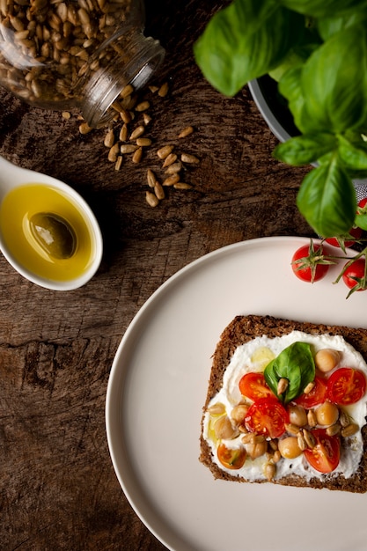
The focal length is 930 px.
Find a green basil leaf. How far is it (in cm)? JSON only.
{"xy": [328, 199], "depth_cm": 42.6}
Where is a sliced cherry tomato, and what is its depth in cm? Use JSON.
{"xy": [267, 417], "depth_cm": 55.9}
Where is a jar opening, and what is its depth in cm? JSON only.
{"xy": [120, 78], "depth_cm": 55.8}
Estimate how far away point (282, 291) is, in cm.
58.5
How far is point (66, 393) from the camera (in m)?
0.611
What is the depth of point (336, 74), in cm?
38.7
